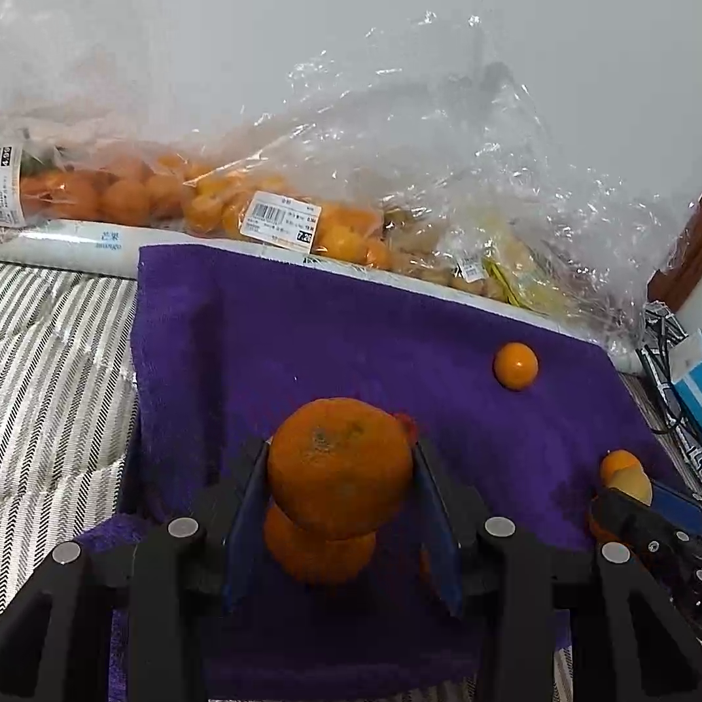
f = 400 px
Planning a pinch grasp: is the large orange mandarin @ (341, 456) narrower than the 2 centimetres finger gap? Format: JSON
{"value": false}

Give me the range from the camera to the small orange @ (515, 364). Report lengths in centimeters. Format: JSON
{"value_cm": 25.4}

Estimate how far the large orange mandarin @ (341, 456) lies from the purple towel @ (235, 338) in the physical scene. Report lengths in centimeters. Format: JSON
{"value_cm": 12.7}

